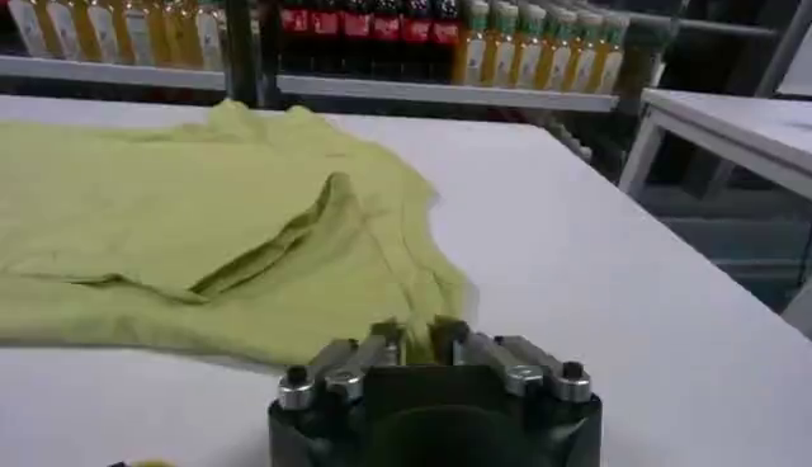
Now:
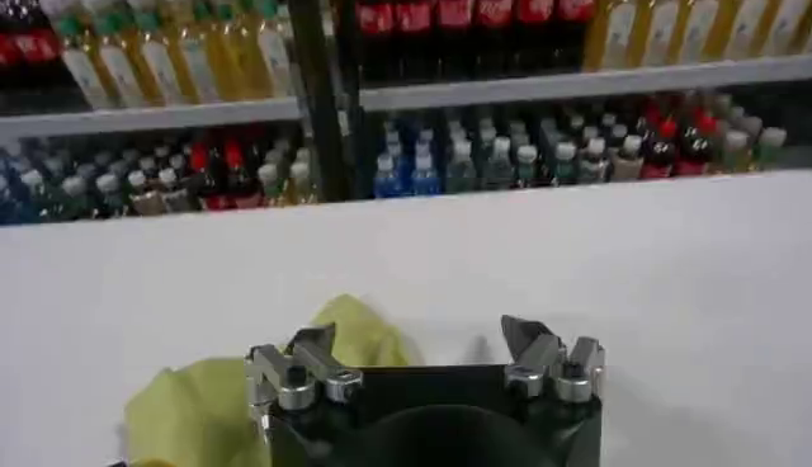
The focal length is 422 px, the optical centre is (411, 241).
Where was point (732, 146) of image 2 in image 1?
hidden
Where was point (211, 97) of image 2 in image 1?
[146, 62]
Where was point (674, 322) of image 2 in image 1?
[413, 161]
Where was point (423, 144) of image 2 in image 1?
hidden
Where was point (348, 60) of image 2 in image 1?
[269, 48]
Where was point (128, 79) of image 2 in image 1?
[70, 34]
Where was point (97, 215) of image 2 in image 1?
hidden
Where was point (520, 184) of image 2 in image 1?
hidden
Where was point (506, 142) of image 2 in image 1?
hidden
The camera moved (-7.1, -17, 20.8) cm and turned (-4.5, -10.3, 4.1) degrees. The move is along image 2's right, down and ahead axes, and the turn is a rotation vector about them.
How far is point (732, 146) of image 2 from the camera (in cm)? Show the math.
Match in image 1: hidden, so can't triangulate
Estimated depth ≈ 85.9 cm
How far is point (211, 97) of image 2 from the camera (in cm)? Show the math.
Match in image 1: (146, 62)
Lens distortion: small
Corrected for the turn = (146, 62) rotated by (4.5, 10.3, -4.1) degrees = (223, 56)
Parallax in y = 56 − 97 = -41 px
Pixels from centre = 56 − 241 = -185 px
Depth = (focal length × move down − pixels from centre × move ahead) ÷ parallax = (422 × (-17) − (-185) × 20.8) ÷ (-41) = (-7174 − (-3848)) ÷ (-41) = -3326 ÷ (-41) = 81.1 cm
